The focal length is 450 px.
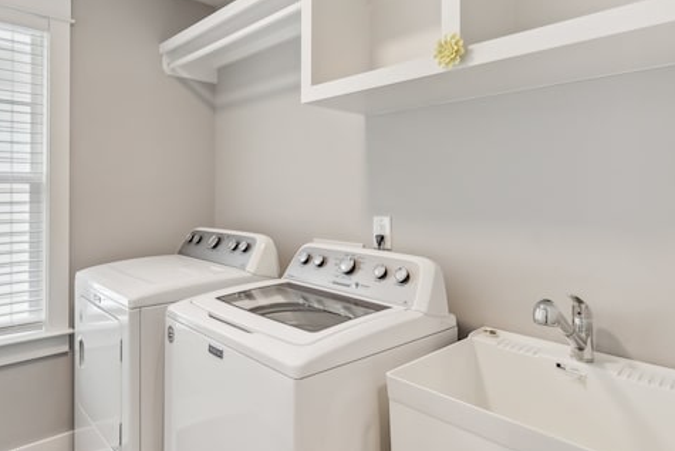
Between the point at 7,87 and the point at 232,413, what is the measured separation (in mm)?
1807

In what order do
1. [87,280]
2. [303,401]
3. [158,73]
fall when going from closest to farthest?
[303,401], [87,280], [158,73]

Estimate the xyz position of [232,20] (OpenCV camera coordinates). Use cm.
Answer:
(-49, -95, 198)

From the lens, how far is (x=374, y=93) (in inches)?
58.0

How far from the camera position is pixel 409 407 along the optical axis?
1169 mm

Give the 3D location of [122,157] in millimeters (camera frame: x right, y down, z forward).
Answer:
(-1159, -369, 2282)

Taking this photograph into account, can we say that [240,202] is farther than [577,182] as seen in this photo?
Yes

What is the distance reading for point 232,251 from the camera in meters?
2.11

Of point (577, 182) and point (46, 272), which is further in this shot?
point (46, 272)

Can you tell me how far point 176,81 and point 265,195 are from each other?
874mm

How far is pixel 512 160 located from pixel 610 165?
27 cm

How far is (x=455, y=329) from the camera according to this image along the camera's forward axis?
5.16 feet

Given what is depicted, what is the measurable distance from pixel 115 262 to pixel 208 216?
670 mm

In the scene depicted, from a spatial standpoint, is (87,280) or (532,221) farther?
(87,280)

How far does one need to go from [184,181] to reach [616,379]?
219cm

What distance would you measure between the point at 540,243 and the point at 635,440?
0.55 meters

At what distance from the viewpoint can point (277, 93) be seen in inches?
89.4

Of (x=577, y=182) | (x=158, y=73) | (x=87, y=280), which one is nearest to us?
(x=577, y=182)

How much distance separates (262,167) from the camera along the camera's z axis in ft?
7.83

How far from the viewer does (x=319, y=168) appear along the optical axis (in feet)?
6.91

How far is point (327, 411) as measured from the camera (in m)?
1.13

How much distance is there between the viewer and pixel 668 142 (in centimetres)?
124

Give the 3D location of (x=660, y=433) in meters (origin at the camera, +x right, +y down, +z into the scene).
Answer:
(0.76, 0.49, 1.17)
